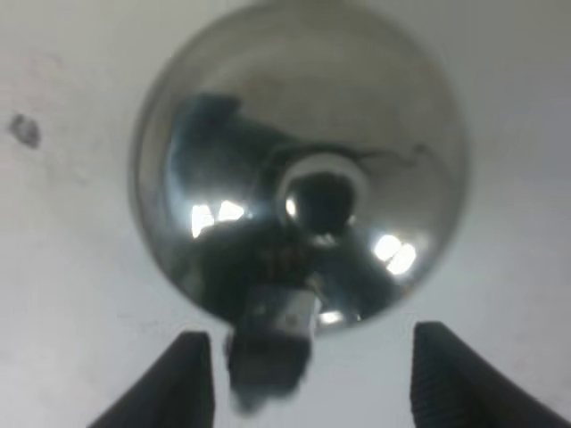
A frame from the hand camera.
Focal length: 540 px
Estimate depth: point (63,140). Report lengths in millimetres. Leave out the unit.

202

From where the camera is, is point (48,117) the more distant one compared to point (507,285)? Return a boolean.

false

Need to know the nearer one: point (547,315) or point (5,86).

point (5,86)

Guess how far point (42,135) is from the lens. Report lengths in millimetres. Leave out the unit.

201

Tell me the distance from the camera to point (455,87). Report lengths in millimetres. Leave out the unit.

220

Estimate the true distance between point (547,315) and point (5,86). Report lengths in millimetres. Leave out the unit.

238

What's the spatial distance between point (48,117) and point (507,285)? Report lengths in millimetres. Leave out the unit.

197

